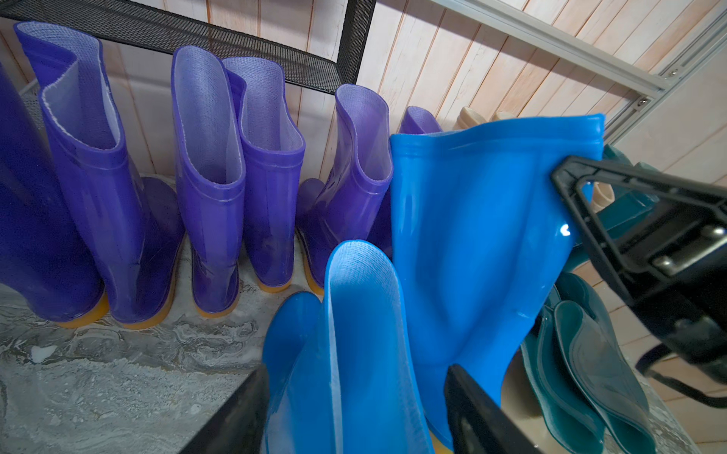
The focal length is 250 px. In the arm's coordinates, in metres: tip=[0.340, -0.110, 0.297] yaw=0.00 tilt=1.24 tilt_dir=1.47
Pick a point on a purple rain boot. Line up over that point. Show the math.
Purple rain boot: at (263, 202)
Where the gripper would land: (288, 451)
Error right in the picture: about -0.068 m
Error up in the picture: about 0.150 m
Picture right, in the arm's axes = (cos(yaw), sin(yaw)) = (cos(0.00), sin(0.00)) = (1.000, 0.000)
Picture up, in the arm's axes = (-sin(yaw), cos(yaw)) = (0.000, 1.000)
Move = error right * picture right + error up * picture up = -0.068 * (1.000, 0.000) + 0.150 * (0.000, 1.000) = (-0.068, 0.150) m
Target = tip + move = (0.340, -0.110) + (-0.068, 0.150) = (0.272, 0.040) m
Distance to move = sqrt((-0.068)^2 + 0.150^2) = 0.165 m
Lined up before moving (within 0.02 m)? 0.165 >= 0.02, so no
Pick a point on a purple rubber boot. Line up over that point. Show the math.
Purple rubber boot: at (337, 209)
Where the gripper would land: (288, 451)
Error right in the picture: about 0.002 m
Error up in the picture: about 0.178 m
Picture right, in the arm's axes = (cos(yaw), sin(yaw)) = (cos(0.00), sin(0.00)) = (1.000, 0.000)
Picture up, in the arm's axes = (-sin(yaw), cos(yaw)) = (0.000, 1.000)
Move = error right * picture right + error up * picture up = 0.002 * (1.000, 0.000) + 0.178 * (0.000, 1.000) = (0.002, 0.178) m
Target = tip + move = (0.340, -0.110) + (0.002, 0.178) = (0.342, 0.068) m
Distance to move = sqrt(0.002^2 + 0.178^2) = 0.178 m
Lined up before moving (within 0.02 m)? 0.178 >= 0.02, so no
